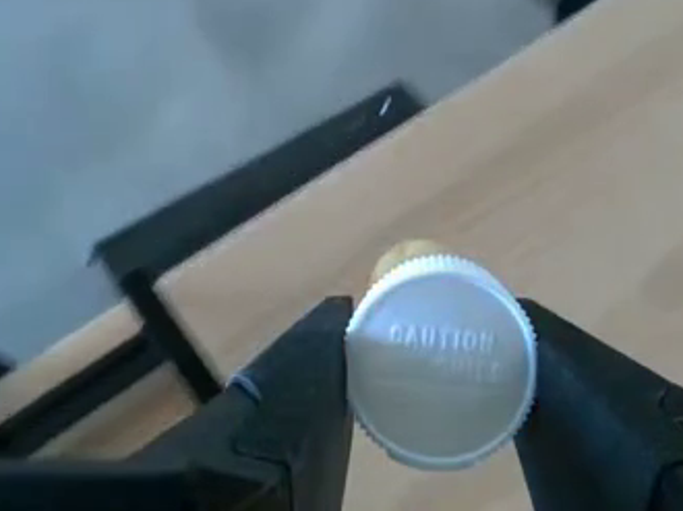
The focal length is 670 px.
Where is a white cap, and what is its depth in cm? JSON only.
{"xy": [441, 340], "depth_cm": 8.9}
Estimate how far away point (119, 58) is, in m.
1.378
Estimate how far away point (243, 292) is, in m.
0.264
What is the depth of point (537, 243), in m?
0.288
